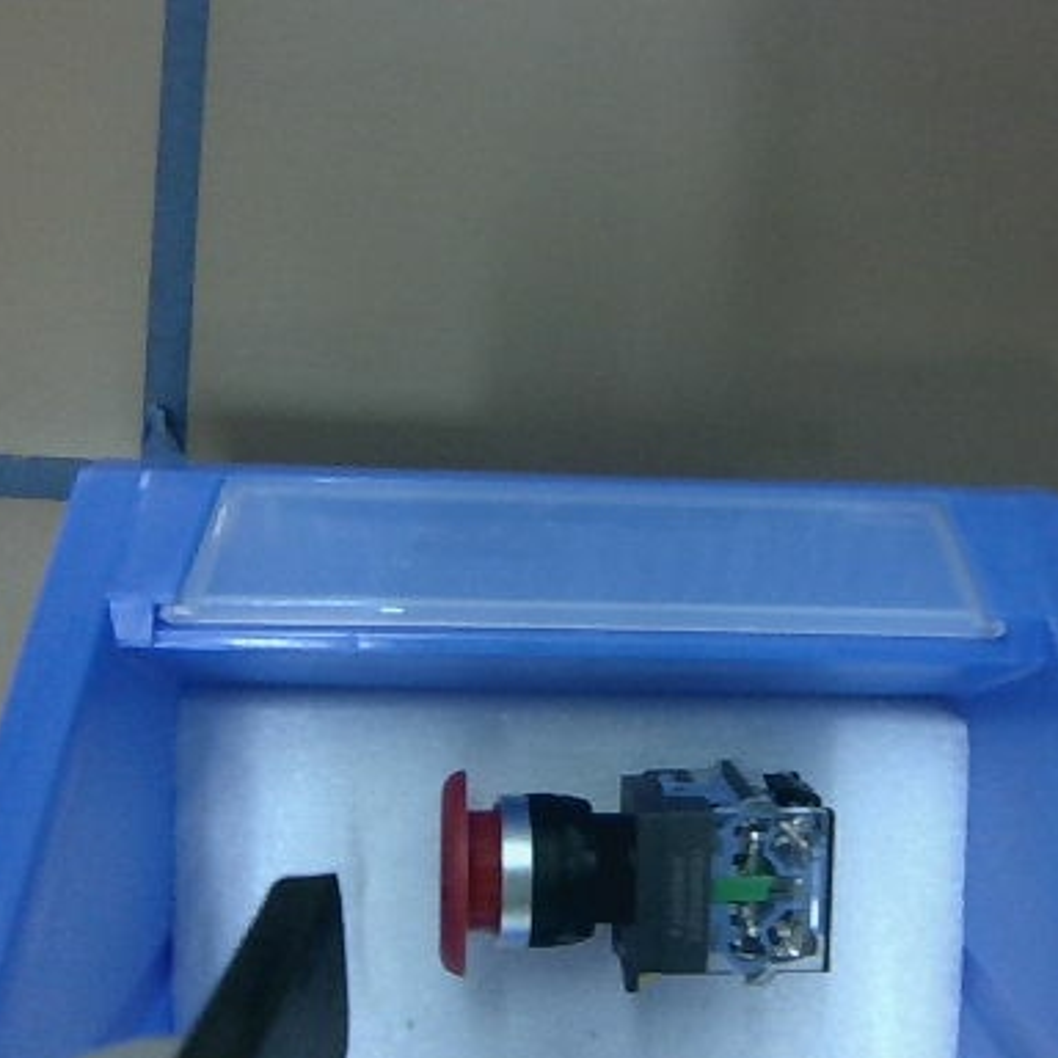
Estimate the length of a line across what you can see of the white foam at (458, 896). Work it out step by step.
Physical size ≈ 16.9 cm
Edges: (178, 891), (961, 906)
Apparent size = √((961 - 178)² + (906 - 891)²) = 783 px
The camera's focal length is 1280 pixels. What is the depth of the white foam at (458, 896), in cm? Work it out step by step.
Depth = focal length · physical size / apparent size = 1280 · 16.9 / 783 = 27.6 cm
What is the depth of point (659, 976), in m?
0.278
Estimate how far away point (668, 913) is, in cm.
25.0
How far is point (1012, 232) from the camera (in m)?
0.309
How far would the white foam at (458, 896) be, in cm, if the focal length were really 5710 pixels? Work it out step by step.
Depth = focal length · physical size / apparent size = 5710 · 16.9 / 783 = 123.2 cm
